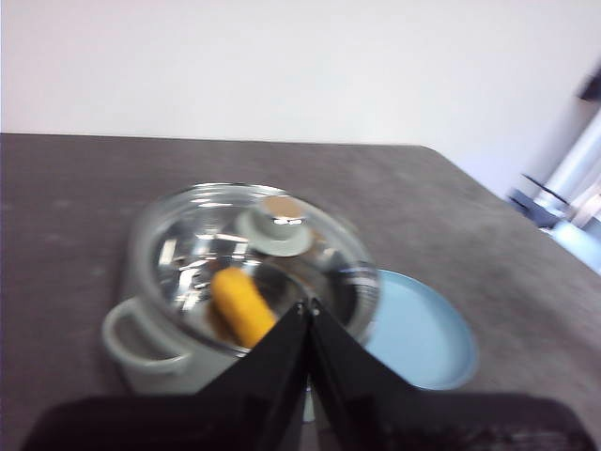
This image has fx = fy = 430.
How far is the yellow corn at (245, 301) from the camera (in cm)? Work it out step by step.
Physical span ~ 4.9 cm
Edges: (222, 319), (259, 291)
Span in the image = sqrt((259 - 222)**2 + (319 - 291)**2) = 46 px
Depth = focal length * physical span / span in the image = 430 * 4.9 / 46 = 45.8 cm
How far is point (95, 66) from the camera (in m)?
0.693
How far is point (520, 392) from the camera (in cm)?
55.9
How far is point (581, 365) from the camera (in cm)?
64.4
